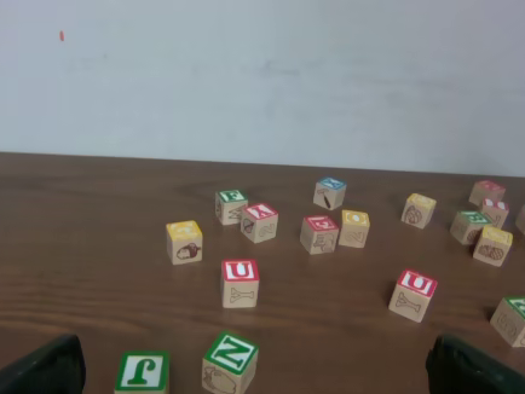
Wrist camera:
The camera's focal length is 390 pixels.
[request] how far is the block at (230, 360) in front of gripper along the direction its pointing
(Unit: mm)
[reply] 121 mm ahead.
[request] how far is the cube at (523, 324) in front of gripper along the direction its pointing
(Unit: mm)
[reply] 178 mm ahead.
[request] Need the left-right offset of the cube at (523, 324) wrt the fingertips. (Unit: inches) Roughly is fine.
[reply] For the cube at (523, 324): 9 in to the right.
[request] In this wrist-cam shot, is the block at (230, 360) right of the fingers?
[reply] No.
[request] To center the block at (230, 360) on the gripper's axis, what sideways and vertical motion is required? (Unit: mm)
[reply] The in-plane displacement from the gripper axis to the block at (230, 360) amounts to 14 mm to the left and 127 mm down.
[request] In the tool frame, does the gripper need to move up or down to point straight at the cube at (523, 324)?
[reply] In the gripper's frame, pointing straight at the cube at (523, 324) requires the gripper to move down.
